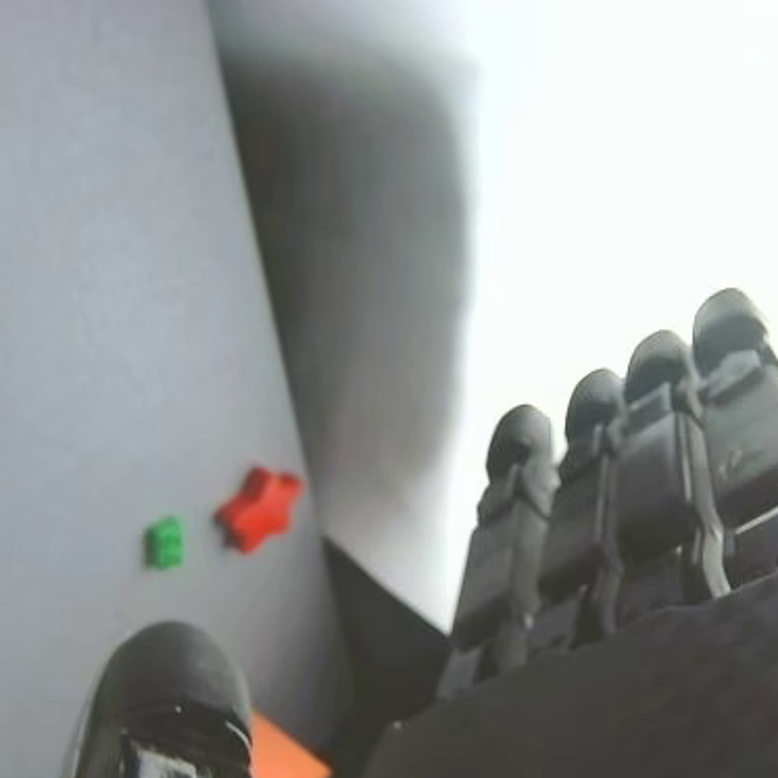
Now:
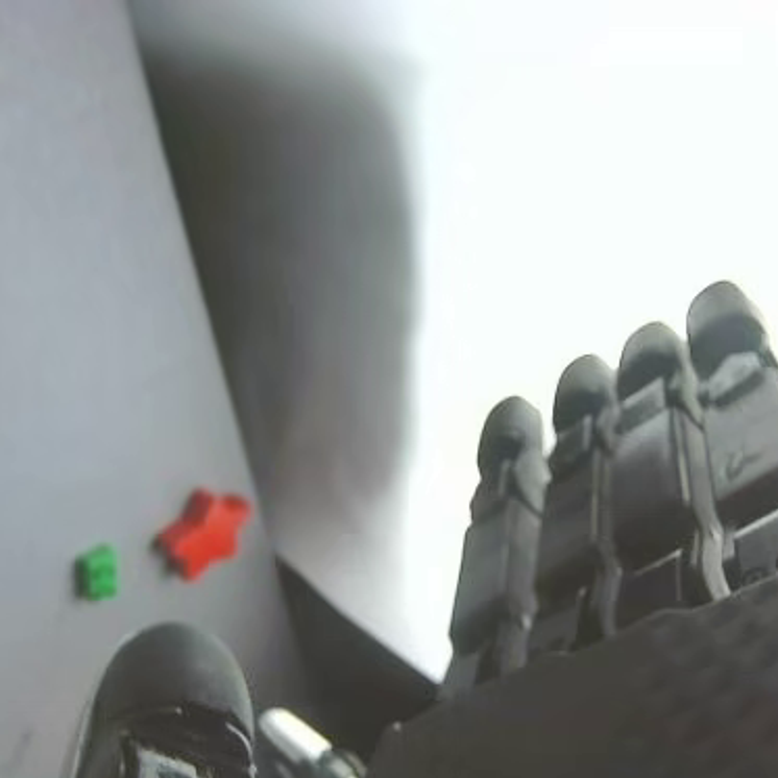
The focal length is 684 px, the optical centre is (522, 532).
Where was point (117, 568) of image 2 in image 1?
[183, 539]
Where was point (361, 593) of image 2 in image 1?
[404, 568]
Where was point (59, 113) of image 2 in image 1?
[147, 114]
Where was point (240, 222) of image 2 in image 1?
[301, 213]
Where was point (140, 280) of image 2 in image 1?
[212, 268]
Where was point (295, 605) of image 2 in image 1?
[338, 582]
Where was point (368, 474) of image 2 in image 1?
[414, 454]
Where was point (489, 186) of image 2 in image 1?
[538, 178]
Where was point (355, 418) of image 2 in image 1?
[403, 399]
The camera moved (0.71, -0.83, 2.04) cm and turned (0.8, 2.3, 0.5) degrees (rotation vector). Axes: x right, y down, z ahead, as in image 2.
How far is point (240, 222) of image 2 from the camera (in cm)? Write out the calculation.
Same point in image 1: (301, 213)
Lens distortion: small
Without the rotation = (301, 213) rotated by (-0.8, -2.3, -0.5) degrees = (269, 222)
Shift in x = 269 - 240 = 29 px
Pixels from centre = 269 - 522 = -253 px
Depth = (focal length · move right - pixels from centre · move ahead) / shift = (684 · 0.71 - (-253) · 2.04) / 29 = (485.64 - (-516.12)) / 29 = 1001.76 / 29 = 34.5 cm
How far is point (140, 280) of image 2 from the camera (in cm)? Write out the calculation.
Same point in image 1: (212, 268)
Lens distortion: small
Without the rotation = (212, 268) rotated by (-0.8, -2.3, -0.5) degrees = (178, 277)
Shift in x = 178 - 140 = 38 px
Pixels from centre = 178 - 522 = -344 px
Depth = (focal length · move right - pixels from centre · move ahead) / shift = (684 · 0.71 - (-344) · 2.04) / 38 = (485.64 - (-701.76)) / 38 = 1187.4 / 38 = 31.2 cm
